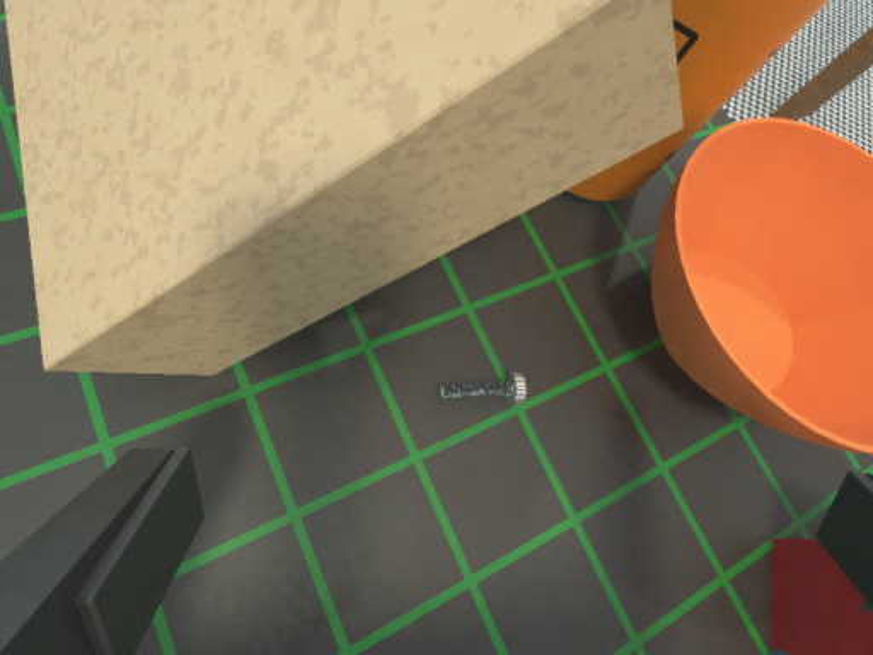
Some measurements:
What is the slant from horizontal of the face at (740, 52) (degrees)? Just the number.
90
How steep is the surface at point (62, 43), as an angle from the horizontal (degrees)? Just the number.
43
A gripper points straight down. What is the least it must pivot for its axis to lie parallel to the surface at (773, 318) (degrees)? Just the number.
90
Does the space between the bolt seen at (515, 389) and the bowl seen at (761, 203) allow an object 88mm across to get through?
No.
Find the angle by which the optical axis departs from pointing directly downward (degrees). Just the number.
24
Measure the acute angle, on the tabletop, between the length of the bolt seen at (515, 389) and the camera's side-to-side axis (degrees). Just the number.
6
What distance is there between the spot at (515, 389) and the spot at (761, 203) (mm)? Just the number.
112
